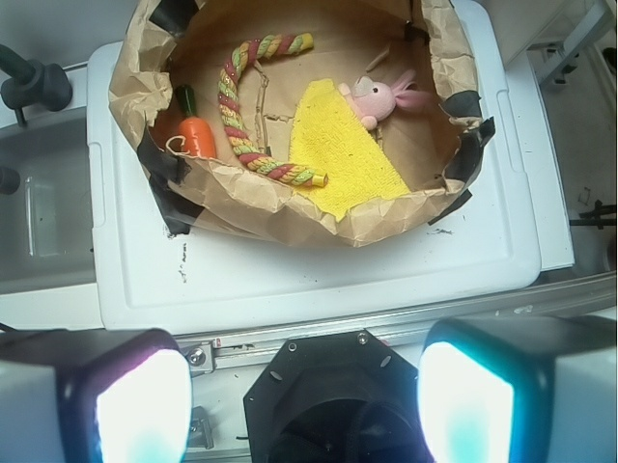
How far is the surface at 316,116 from me, looking through this camera? Answer in inches. Round it. Answer in JSON.
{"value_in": 10}
How far is the surface at 393,41 from me, looking through this camera? Answer in inches. Round it. Answer in JSON.
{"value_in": 11}
How far is the surface at 396,121 from me, looking through this camera? Answer in inches. Round it. Answer in JSON.
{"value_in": 11}
